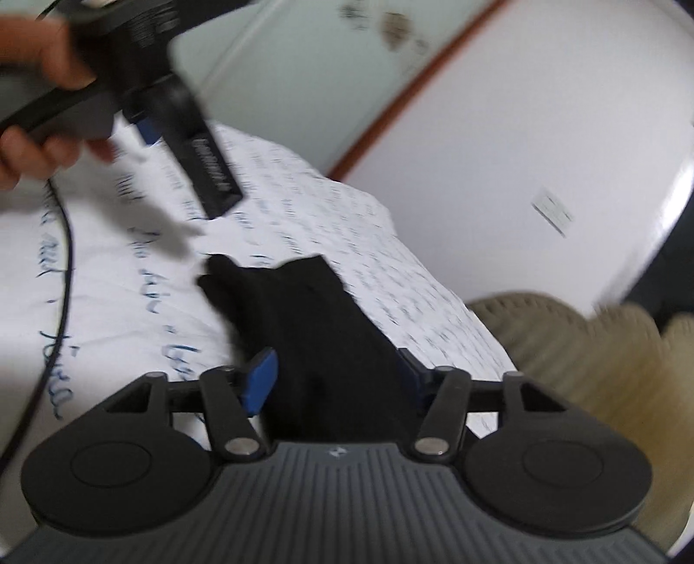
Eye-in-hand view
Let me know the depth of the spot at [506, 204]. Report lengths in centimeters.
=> 106.3 cm
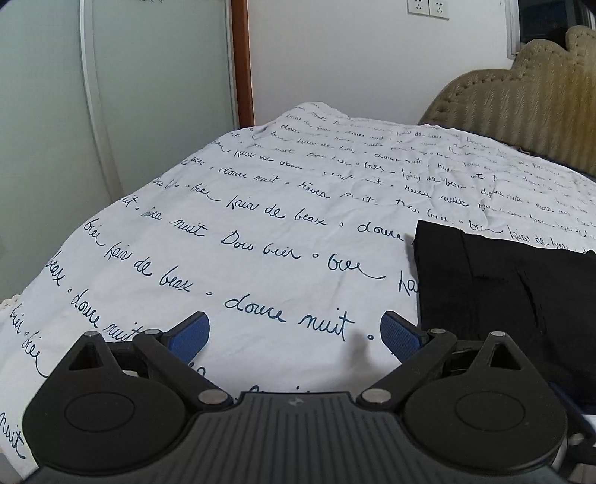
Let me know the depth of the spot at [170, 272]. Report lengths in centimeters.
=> 21.0 cm
